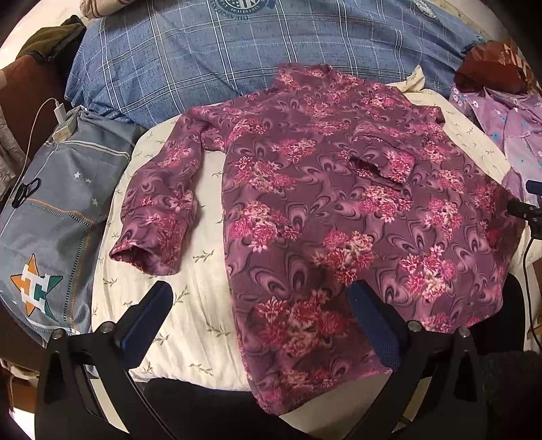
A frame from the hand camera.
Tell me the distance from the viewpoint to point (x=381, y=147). 0.23 metres
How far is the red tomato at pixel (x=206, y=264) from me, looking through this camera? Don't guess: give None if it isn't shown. None
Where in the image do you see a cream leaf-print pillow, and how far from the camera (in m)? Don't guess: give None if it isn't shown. (x=203, y=291), 0.19 metres
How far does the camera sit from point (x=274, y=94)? 0.37 metres
